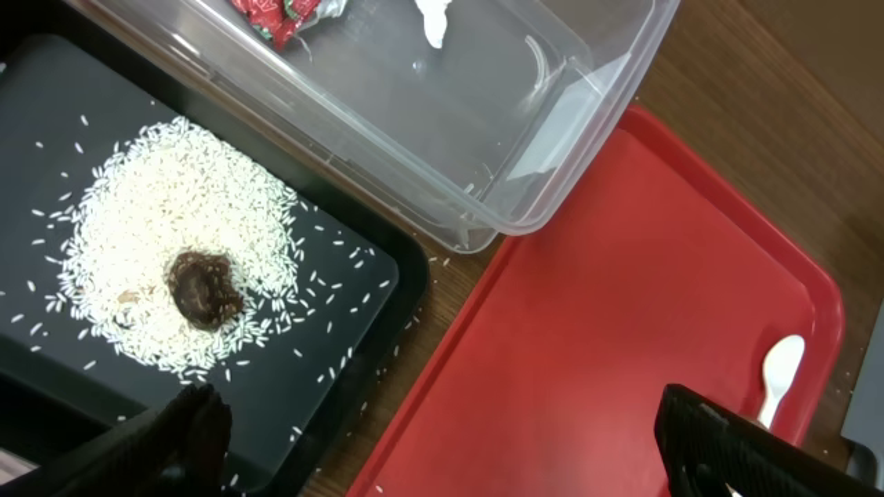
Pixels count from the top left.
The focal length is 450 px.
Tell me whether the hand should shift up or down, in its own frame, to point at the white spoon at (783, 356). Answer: The gripper should go down.
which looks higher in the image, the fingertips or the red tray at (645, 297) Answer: The red tray at (645, 297) is higher in the image.
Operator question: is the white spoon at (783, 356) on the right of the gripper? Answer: Yes.
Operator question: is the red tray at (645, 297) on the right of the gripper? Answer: Yes.
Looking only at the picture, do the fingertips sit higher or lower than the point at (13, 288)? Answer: The fingertips are lower in the picture.
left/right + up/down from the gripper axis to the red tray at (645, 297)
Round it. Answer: You'd move 16 cm right and 11 cm down.
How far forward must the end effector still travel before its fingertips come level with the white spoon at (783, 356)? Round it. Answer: 22 cm ahead.
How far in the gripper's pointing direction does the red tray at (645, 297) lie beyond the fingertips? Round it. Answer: About 22 cm along the axis.
